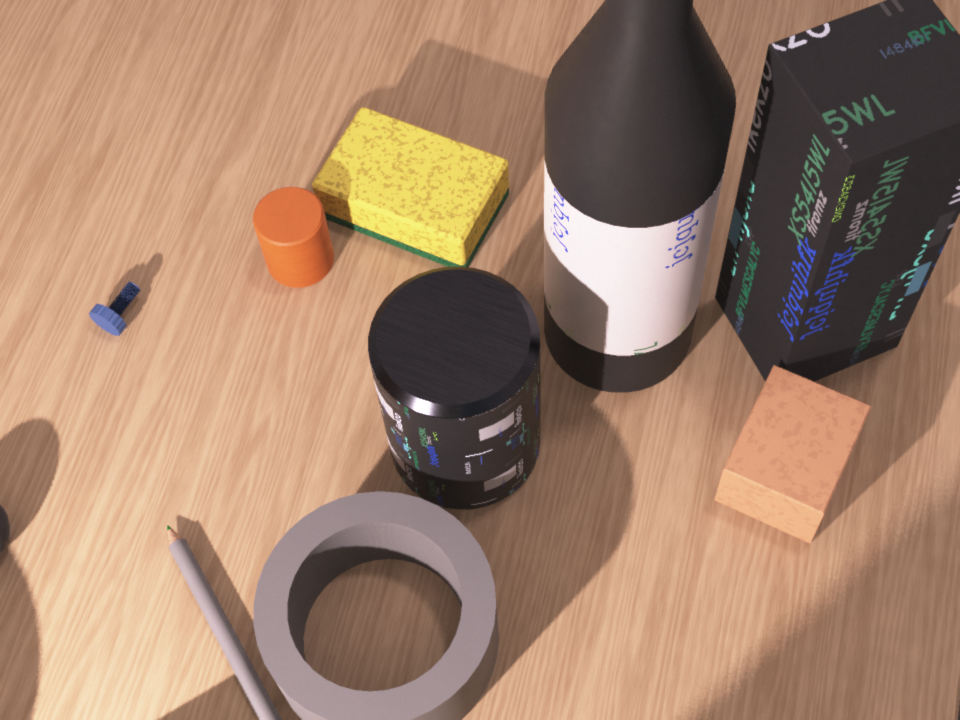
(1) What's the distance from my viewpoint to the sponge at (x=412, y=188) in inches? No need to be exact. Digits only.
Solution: 29
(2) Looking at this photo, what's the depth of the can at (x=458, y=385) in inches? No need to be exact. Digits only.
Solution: 23
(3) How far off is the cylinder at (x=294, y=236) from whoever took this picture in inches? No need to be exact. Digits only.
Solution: 28
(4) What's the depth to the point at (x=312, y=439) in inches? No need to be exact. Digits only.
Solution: 28
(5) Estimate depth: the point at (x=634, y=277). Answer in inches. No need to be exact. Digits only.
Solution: 24
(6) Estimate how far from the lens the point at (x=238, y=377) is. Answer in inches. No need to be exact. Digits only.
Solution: 28
